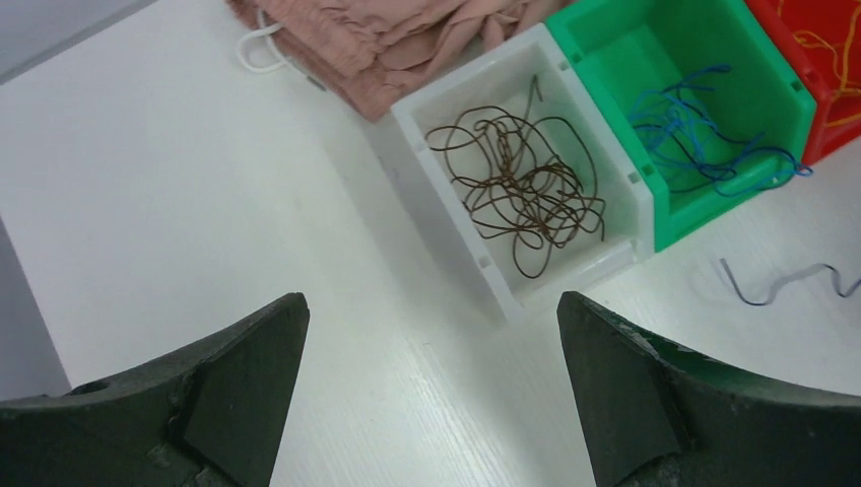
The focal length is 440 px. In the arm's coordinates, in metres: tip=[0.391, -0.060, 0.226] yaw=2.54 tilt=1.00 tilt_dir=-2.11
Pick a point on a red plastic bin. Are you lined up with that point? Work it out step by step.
Red plastic bin: pixel (799, 19)
Spot straight below the gripper: (459, 298)
Gap right in the image ≈ 0.282 m
Gap up in the image ≈ 0.225 m
Image right, in the arm's axes = (cos(yaw), sin(yaw)) = (cos(2.54), sin(2.54)) = (-0.824, 0.566)
Image up, in the arm's axes = (-sin(yaw), cos(yaw)) = (-0.566, -0.824)
Move = gap right × image right + gap up × image up = 0.282 × (-0.824, 0.566) + 0.225 × (-0.566, -0.824) = (-0.360, -0.026) m
Goal = tip + move = (0.391, -0.060) + (-0.360, -0.026) = (0.031, -0.086) m
Length of the move = √((-0.360)² + (-0.026)²) = 0.361 m
Lined up (within 0.02 m)? 0.361 ≥ 0.02, so no
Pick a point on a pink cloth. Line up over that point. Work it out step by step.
Pink cloth: pixel (372, 45)
Spot straight below the gripper: (459, 298)
Gap right in the image ≈ -0.062 m
Gap up in the image ≈ 0.191 m
Image right, in the arm's axes = (cos(yaw), sin(yaw)) = (cos(2.54), sin(2.54)) = (-0.824, 0.566)
Image up, in the arm's axes = (-sin(yaw), cos(yaw)) = (-0.566, -0.824)
Move = gap right × image right + gap up × image up = -0.062 × (-0.824, 0.566) + 0.191 × (-0.566, -0.824) = (-0.057, -0.192) m
Goal = tip + move = (0.391, -0.060) + (-0.057, -0.192) = (0.334, -0.252) m
Length of the move = √((-0.057)² + (-0.192)²) = 0.200 m
Lined up before moving (within 0.02 m)? 0.200 ≥ 0.02, so no
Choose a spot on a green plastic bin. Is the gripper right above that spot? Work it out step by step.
Green plastic bin: pixel (635, 43)
Spot straight below the gripper: (459, 298)
Gap right in the image ≈ 0.152 m
Gap up in the image ≈ 0.215 m
Image right, in the arm's axes = (cos(yaw), sin(yaw)) = (cos(2.54), sin(2.54)) = (-0.824, 0.566)
Image up, in the arm's axes = (-sin(yaw), cos(yaw)) = (-0.566, -0.824)
Move = gap right × image right + gap up × image up = 0.152 × (-0.824, 0.566) + 0.215 × (-0.566, -0.824) = (-0.247, -0.091) m
Goal = tip + move = (0.391, -0.060) + (-0.247, -0.091) = (0.144, -0.151) m
Length of the move = √((-0.247)² + (-0.091)²) = 0.263 m
Lined up (within 0.02 m)? 0.263 ≥ 0.02, so no
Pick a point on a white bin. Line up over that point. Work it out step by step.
White bin: pixel (491, 81)
Spot straight below the gripper: (459, 298)
Gap right in the image ≈ 0.028 m
Gap up in the image ≈ 0.156 m
Image right, in the arm's axes = (cos(yaw), sin(yaw)) = (cos(2.54), sin(2.54)) = (-0.824, 0.566)
Image up, in the arm's axes = (-sin(yaw), cos(yaw)) = (-0.566, -0.824)
Move = gap right × image right + gap up × image up = 0.028 × (-0.824, 0.566) + 0.156 × (-0.566, -0.824) = (-0.111, -0.113) m
Goal = tip + move = (0.391, -0.060) + (-0.111, -0.113) = (0.280, -0.173) m
Length of the move = √((-0.111)² + (-0.113)²) = 0.158 m
Lined up before moving (within 0.02 m)? 0.158 ≥ 0.02, so no
